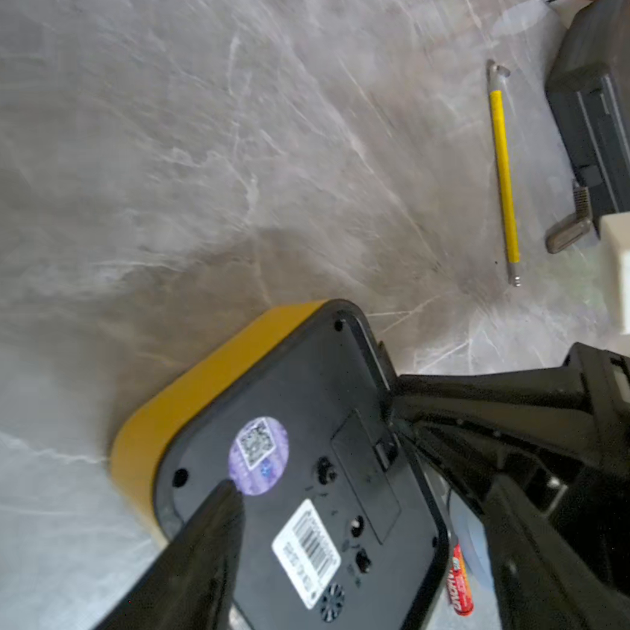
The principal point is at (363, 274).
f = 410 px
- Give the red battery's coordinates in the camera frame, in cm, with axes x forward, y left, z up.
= 26.0, -6.0, -19.1
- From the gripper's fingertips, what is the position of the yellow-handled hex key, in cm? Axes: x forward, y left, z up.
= 25.9, -11.6, 21.5
